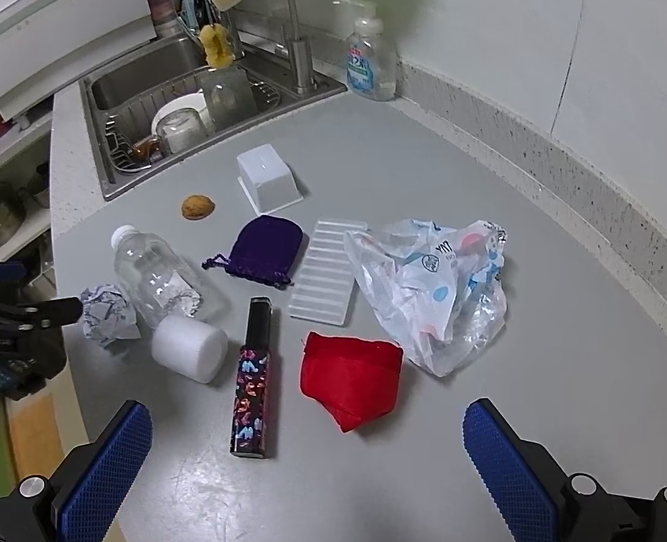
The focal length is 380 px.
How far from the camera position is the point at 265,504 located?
22.0cm

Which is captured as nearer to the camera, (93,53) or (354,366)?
(354,366)

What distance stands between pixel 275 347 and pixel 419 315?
0.382ft

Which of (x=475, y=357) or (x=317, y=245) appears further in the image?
(x=317, y=245)

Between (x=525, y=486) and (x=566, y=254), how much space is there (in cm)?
33.5

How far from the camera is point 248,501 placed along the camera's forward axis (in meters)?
0.221

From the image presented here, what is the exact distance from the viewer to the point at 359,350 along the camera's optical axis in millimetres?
238

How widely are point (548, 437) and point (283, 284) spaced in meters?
0.258

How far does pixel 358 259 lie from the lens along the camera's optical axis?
12.67 inches

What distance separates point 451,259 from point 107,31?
1134 millimetres

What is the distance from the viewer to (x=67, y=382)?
3.753 ft

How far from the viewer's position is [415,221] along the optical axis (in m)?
0.358

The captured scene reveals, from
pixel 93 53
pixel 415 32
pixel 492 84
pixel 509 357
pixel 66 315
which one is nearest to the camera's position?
pixel 66 315

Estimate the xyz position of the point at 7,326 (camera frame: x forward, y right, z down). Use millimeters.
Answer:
(148, -180, 27)

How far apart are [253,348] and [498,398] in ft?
0.629

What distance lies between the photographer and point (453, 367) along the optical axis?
26.8 cm

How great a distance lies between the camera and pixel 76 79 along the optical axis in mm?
837

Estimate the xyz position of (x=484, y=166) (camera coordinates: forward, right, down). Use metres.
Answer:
(0.421, 0.184, -0.130)

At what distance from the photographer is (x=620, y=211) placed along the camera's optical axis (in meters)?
0.313

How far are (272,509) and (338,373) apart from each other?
0.108 m

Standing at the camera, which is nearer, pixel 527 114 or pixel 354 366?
pixel 354 366

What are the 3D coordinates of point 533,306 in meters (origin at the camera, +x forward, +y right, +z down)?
(0.303, 0.181, 0.029)

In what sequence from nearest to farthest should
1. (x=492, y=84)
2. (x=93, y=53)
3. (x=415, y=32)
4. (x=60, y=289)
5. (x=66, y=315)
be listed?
(x=66, y=315)
(x=60, y=289)
(x=492, y=84)
(x=415, y=32)
(x=93, y=53)
